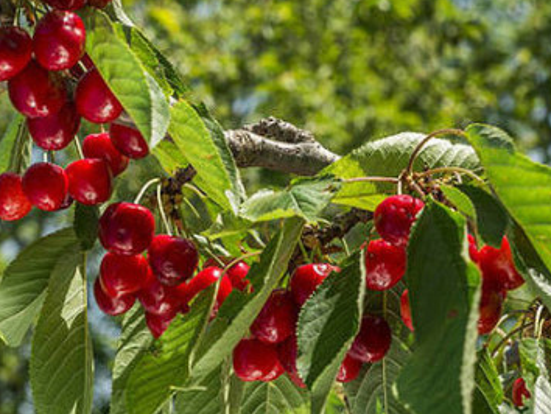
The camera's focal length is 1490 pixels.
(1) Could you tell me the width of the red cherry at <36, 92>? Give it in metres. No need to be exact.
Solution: About 0.02m, judging by the image.
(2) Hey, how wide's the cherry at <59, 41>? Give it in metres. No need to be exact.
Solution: Around 0.02m across.
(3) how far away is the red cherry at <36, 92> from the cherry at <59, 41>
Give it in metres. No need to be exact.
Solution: My estimate is 0.03m.
